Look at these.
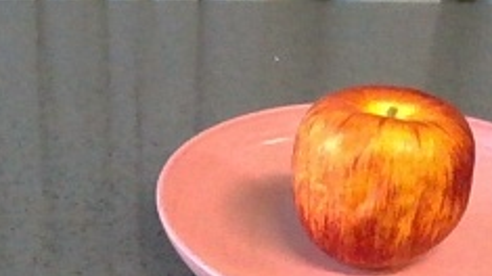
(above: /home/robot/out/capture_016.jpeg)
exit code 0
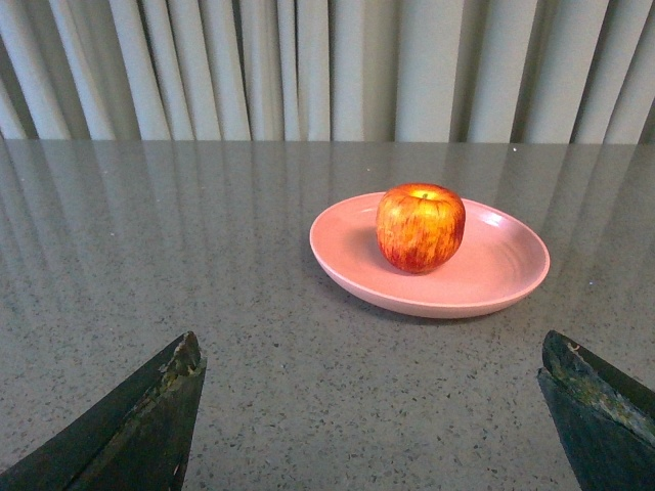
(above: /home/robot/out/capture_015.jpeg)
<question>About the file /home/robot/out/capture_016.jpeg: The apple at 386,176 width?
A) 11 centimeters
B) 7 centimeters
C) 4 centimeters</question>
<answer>B</answer>
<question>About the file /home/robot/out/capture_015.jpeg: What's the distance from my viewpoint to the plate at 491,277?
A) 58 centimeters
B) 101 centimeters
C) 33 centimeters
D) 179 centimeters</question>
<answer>C</answer>
